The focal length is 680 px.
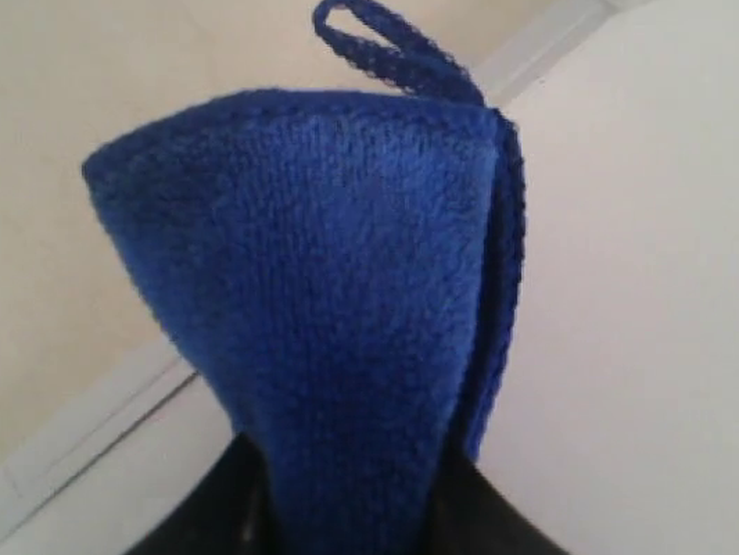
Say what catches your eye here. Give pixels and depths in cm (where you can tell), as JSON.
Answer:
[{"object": "whiteboard", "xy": [650, 314]}, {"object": "blue cloth", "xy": [333, 314], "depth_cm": 8.4}]

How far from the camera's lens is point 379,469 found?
0.296 feet

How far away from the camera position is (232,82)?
209mm

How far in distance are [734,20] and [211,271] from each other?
0.158m

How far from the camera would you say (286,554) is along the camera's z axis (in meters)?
0.074

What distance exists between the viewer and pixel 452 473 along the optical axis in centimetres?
9.1

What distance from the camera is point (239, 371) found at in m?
0.086

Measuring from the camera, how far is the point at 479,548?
73 millimetres

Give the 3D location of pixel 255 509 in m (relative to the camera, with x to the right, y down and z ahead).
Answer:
(-0.014, 0.028, 0.081)

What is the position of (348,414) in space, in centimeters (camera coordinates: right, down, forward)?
(-0.3, 1.7, 8.6)

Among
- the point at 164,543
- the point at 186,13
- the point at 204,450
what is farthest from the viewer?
the point at 186,13

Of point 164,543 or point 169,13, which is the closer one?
point 164,543

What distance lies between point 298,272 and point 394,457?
0.087 feet

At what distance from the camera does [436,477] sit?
0.296 feet

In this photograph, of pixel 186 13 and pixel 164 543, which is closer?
pixel 164 543

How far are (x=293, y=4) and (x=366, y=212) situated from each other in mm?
152

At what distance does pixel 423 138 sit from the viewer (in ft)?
0.281
